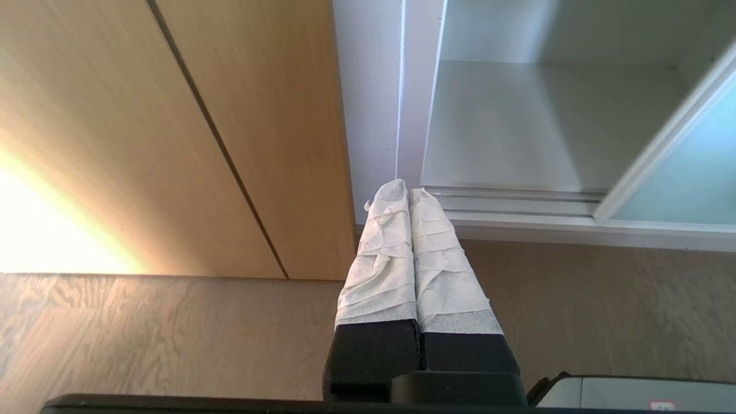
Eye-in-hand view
The distance from the camera to the point at (671, 59) minus the distance to the point at (560, 253) comes out to 25.0 cm.
Looking through the camera, the point at (633, 85) is about 108.8 cm away.
Judging by eye, the point at (329, 123) is 43.2 cm from the camera.
Depth comparison of the point at (274, 25) and the point at (441, 92): the farther is the point at (441, 92).
The range from the camera to the point at (496, 55) is 114.4 cm.
From the point at (441, 92) to the point at (560, 253) it is 53.4 cm.
The distance separating the point at (633, 85) and the point at (329, 123) is roughly 108.1 cm.
